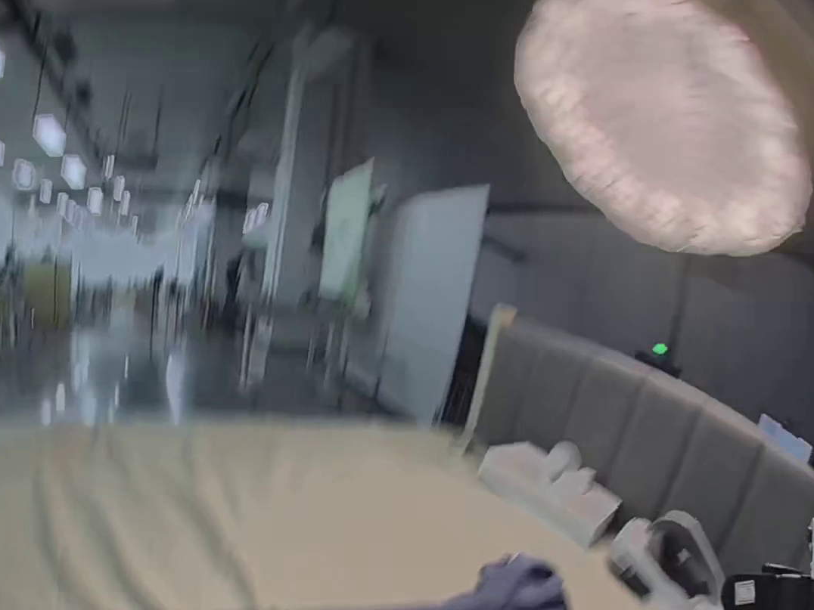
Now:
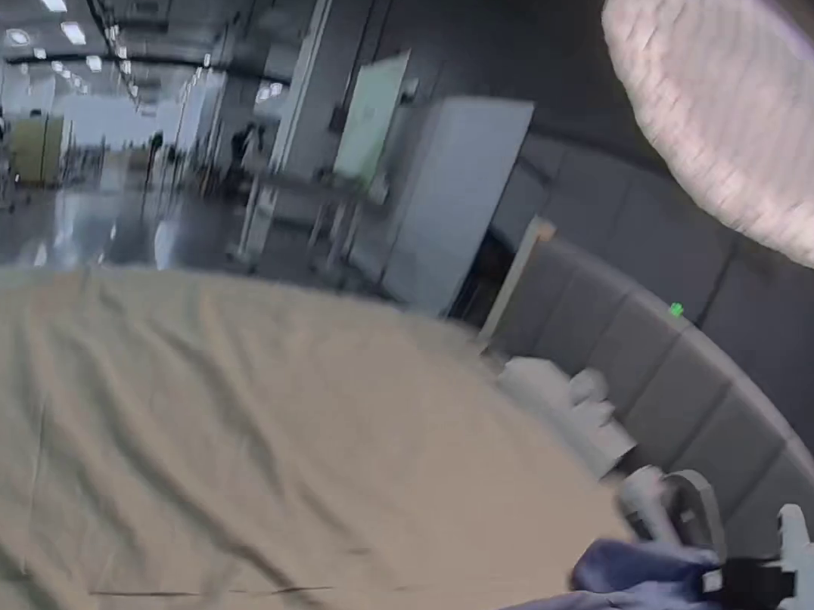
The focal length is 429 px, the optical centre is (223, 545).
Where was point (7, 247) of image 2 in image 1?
[27, 388]
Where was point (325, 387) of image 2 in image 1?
[306, 517]
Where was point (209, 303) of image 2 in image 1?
[204, 448]
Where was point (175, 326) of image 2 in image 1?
[172, 476]
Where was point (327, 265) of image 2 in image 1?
[324, 385]
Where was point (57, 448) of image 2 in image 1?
[72, 593]
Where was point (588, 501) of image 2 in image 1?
[574, 574]
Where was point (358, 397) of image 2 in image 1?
[337, 522]
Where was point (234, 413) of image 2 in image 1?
[222, 553]
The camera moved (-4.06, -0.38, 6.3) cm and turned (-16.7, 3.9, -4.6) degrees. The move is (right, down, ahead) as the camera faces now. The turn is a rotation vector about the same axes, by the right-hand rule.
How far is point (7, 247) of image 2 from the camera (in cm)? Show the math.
Match in image 1: (27, 388)
Lens distortion: too large to triangulate
Depth by eye ≈ 244.6 cm
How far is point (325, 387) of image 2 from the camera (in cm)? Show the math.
Match in image 1: (306, 517)
Lens distortion: too large to triangulate
Depth by eye ≈ 49.7 cm
